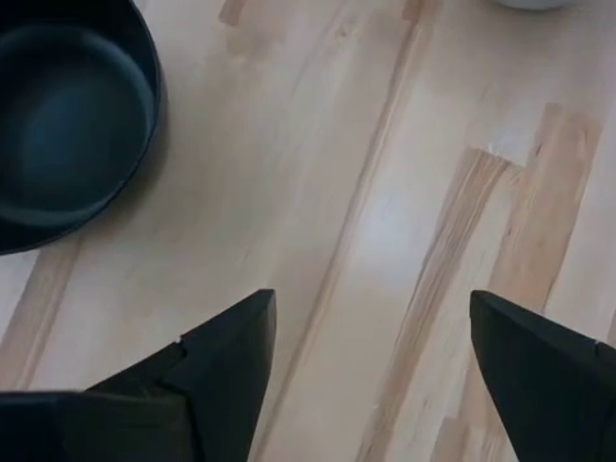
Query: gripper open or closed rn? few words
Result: Open, fingers apart
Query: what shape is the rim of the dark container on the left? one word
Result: Round
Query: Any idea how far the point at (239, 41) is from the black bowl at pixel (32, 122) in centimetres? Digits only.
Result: 14.7
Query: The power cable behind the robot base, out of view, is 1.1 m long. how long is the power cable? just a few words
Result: 1.1 m
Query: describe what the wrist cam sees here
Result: A light wooden surface with darker brown streaks fills most of the view. A dark round bowl-like container sits at the upper left, cut off by the frame, and a bit of a pale object shows at the top right edge. Two black gripper fingers reach in from the bottom corners.
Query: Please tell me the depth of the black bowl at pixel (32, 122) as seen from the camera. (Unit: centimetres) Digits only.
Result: 28.0
